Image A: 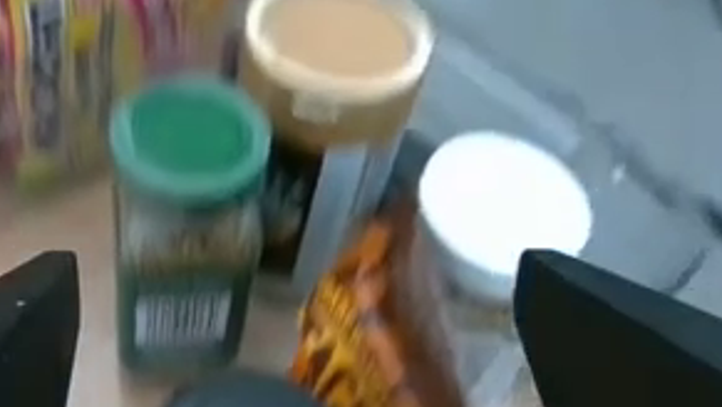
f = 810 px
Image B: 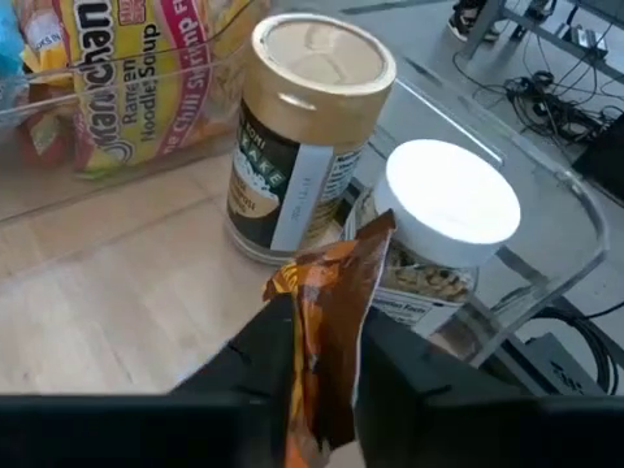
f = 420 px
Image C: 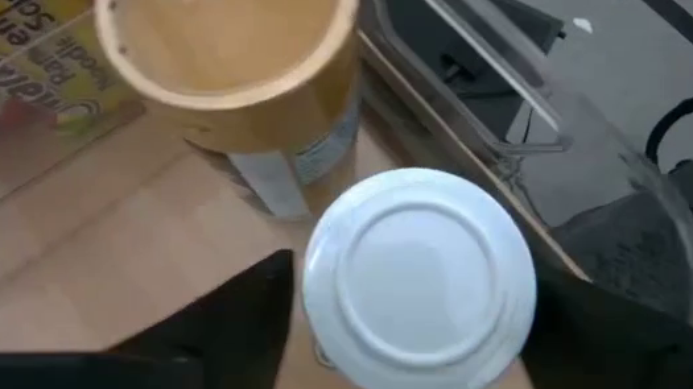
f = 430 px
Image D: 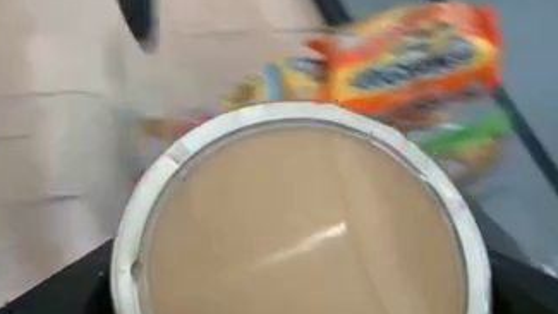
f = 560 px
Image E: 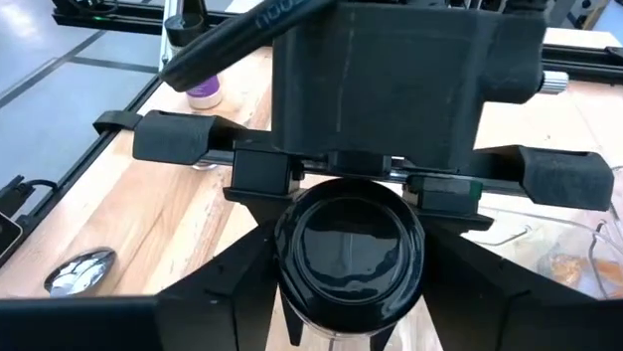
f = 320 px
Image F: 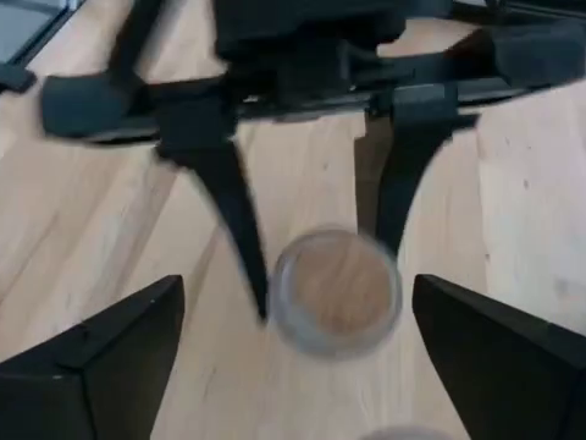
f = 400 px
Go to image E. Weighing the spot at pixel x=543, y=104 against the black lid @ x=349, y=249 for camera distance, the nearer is the black lid @ x=349, y=249.
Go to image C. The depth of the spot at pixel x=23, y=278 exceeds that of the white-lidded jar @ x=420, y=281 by 11.2 cm.
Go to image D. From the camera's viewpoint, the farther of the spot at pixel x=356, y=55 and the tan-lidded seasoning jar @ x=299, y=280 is the spot at pixel x=356, y=55.
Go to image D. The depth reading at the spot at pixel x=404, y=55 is 38.7 cm.
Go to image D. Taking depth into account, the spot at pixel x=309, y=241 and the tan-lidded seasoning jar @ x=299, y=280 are 0.7 cm apart.
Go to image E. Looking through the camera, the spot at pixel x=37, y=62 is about 205.9 cm away.
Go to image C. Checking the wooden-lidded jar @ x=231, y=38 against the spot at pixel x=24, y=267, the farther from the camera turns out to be the spot at pixel x=24, y=267.
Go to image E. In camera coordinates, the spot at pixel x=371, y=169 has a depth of 12.6 cm.
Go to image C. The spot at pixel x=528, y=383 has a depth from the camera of 18.0 cm.
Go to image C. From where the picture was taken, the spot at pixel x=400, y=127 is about 21.2 cm away.
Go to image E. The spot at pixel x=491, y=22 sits 6.5 cm from the camera.
